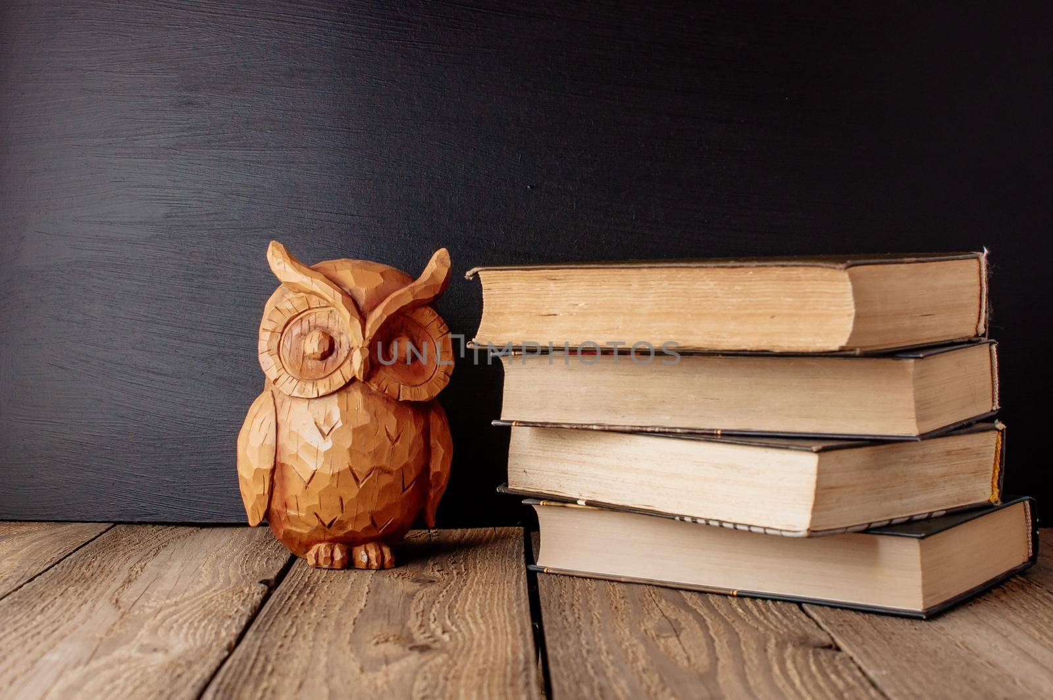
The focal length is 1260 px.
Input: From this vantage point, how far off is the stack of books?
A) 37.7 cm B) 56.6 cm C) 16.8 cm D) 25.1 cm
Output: B) 56.6 cm
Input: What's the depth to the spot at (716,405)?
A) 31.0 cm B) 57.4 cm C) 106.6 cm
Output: B) 57.4 cm
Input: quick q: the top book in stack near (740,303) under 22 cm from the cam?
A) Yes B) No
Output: B) No
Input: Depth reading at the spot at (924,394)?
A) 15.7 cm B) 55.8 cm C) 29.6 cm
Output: B) 55.8 cm
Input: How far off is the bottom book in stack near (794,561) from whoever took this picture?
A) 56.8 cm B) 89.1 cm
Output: A) 56.8 cm
